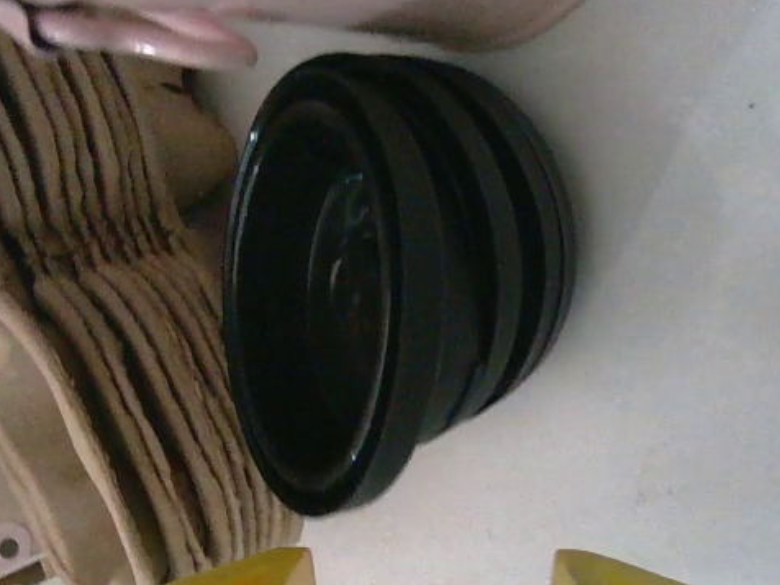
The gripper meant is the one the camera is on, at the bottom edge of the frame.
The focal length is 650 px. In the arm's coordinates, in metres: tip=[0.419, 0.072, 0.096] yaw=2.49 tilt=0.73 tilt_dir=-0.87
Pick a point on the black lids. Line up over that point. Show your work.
Black lids: pixel (395, 267)
Spot straight below the gripper: (659, 410)
Error right in the image ≈ -0.019 m
Error up in the image ≈ 0.042 m
Image right, in the arm's axes = (cos(yaw), sin(yaw)) = (cos(2.49), sin(2.49)) = (-0.795, 0.606)
Image up, in the arm's axes = (-sin(yaw), cos(yaw)) = (-0.606, -0.795)
Move = error right · image right + error up · image up = -0.019 · (-0.795, 0.606) + 0.042 · (-0.606, -0.795) = (-0.010, -0.045) m
Goal = tip + move = (0.419, 0.072) + (-0.010, -0.045) = (0.409, 0.027) m
Length of the move = √((-0.010)² + (-0.045)²) = 0.046 m
Lined up already (within 0.02 m)? 0.046 ≥ 0.02, so no
